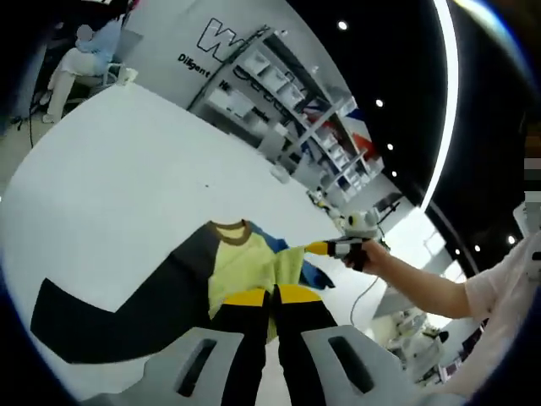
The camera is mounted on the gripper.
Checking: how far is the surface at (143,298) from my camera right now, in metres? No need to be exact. 0.16
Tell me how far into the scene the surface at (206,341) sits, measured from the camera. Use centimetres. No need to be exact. 5
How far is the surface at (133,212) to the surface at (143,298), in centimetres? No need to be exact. 15
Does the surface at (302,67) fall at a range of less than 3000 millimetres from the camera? yes
